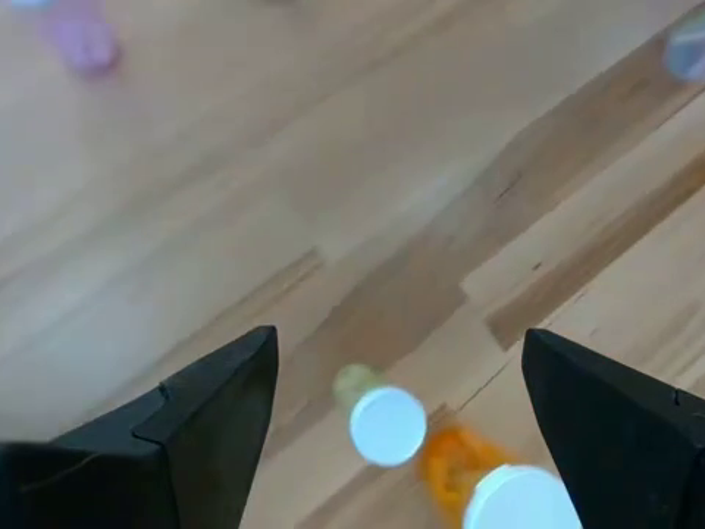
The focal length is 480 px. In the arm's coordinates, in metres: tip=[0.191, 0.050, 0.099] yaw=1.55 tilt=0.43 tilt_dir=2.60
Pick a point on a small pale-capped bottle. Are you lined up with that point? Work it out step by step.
Small pale-capped bottle: at (387, 423)
Spot straight below the gripper: (333, 314)
Offset right in the image ≈ 0.011 m
Offset up in the image ≈ -0.035 m
Image right, in the arm's axes = (cos(yaw), sin(yaw)) = (cos(1.55), sin(1.55)) = (0.021, 1.000)
Image up, in the arm's axes = (-sin(yaw), cos(yaw)) = (-1.000, 0.021)
Move = offset right × image right + offset up × image up = 0.011 × (0.021, 1.000) + (-0.035) × (-1.000, 0.021) = (0.035, 0.010) m
Target = tip + move = (0.191, 0.050) + (0.035, 0.010) = (0.226, 0.060) m
Length of the move = √(0.035² + 0.010²) = 0.036 m
Lined up (within 0.02 m)? 0.036 ≥ 0.02, so no
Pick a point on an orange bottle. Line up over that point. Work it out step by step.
Orange bottle: at (497, 490)
Spot straight below the gripper: (333, 314)
Offset right in the image ≈ 0.051 m
Offset up in the image ≈ -0.061 m
Image right, in the arm's axes = (cos(yaw), sin(yaw)) = (cos(1.55), sin(1.55)) = (0.021, 1.000)
Image up, in the arm's axes = (-sin(yaw), cos(yaw)) = (-1.000, 0.021)
Move = offset right × image right + offset up × image up = 0.051 × (0.021, 1.000) + (-0.061) × (-1.000, 0.021) = (0.062, 0.050) m
Target = tip + move = (0.191, 0.050) + (0.062, 0.050) = (0.253, 0.100) m
Length of the move = √(0.062² + 0.050²) = 0.080 m
Lined up to begin with (within 0.02 m)? 0.080 ≥ 0.02, so no
